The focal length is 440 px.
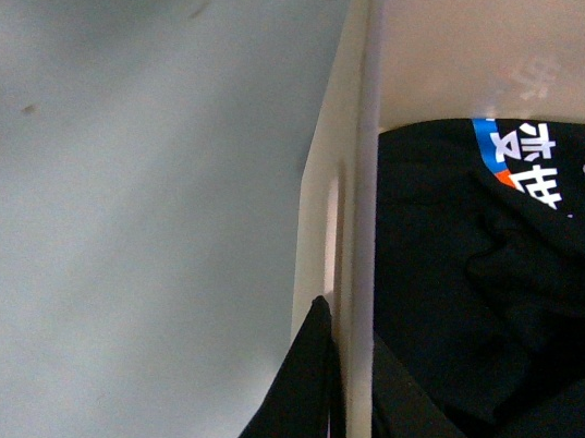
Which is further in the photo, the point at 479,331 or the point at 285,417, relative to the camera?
the point at 479,331

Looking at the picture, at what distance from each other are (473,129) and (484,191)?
1.49 inches

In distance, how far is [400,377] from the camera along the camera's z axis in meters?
0.070

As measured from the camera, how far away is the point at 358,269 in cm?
6.9

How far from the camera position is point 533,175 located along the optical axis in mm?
260

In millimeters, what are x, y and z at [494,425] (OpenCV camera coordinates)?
(103, 105, 219)

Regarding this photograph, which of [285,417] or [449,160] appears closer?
[285,417]

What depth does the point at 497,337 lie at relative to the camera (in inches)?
9.34

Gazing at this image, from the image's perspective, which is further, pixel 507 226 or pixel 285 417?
pixel 507 226

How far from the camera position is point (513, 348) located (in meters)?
0.235

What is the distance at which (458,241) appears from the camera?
254mm

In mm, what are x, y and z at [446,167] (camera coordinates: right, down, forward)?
(90, -30, 258)

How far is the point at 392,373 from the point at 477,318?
190mm

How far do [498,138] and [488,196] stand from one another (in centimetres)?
3.6

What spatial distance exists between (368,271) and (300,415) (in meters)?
0.024

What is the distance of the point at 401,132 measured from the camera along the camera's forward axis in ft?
0.856

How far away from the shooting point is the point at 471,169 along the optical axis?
0.258 metres
